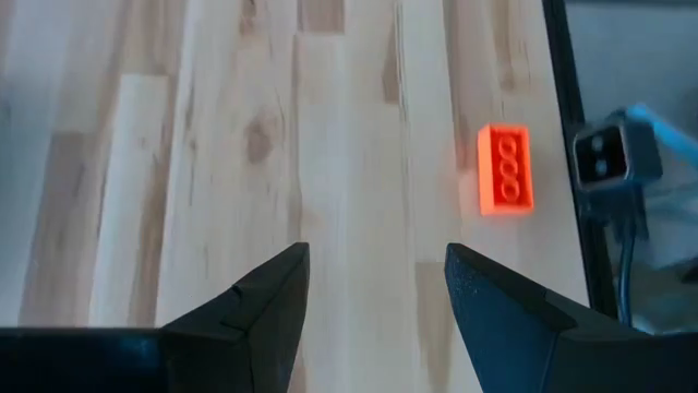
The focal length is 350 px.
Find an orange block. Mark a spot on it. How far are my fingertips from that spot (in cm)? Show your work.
Where the fingertips would meet: at (384, 261), depth ≈ 11.0 cm
Orange block: at (503, 138), depth ≈ 26.6 cm
Forward = object depth - fingertip depth = 26.6 - 11.0 = 15.6 cm
Right of the fingertips ≈ 10.5 cm
Down from the fingertips ≈ -6.6 cm
Straight-line distance = √(forward² + right² + down²) = √(15.6² + 10.5² + (-6.6)²) = 19.9 cm
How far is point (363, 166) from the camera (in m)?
0.274
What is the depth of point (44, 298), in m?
0.237
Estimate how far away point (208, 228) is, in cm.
25.5
